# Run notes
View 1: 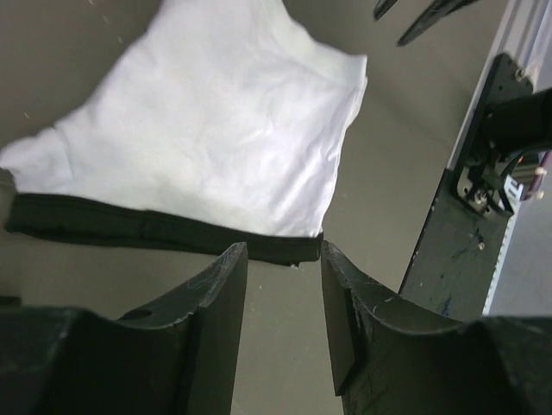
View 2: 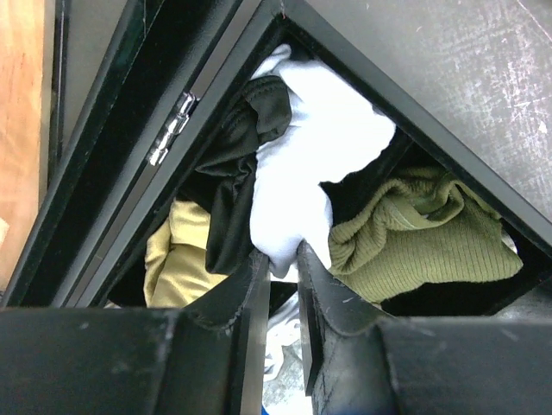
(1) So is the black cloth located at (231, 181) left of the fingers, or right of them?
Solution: left
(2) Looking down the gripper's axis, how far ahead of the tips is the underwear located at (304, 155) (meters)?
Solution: 0.016
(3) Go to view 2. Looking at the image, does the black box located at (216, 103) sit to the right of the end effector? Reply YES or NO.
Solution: NO
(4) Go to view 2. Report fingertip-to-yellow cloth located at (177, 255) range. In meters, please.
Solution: 0.067
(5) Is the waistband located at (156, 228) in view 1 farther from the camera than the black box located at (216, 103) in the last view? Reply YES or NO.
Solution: YES
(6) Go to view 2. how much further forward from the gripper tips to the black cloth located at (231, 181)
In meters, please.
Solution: 0.018
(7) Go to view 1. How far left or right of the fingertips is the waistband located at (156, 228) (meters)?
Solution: left: 0.081
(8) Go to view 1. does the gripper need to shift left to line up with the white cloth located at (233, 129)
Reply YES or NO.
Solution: YES
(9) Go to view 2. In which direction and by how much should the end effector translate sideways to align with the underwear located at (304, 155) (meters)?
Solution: right: 0.008
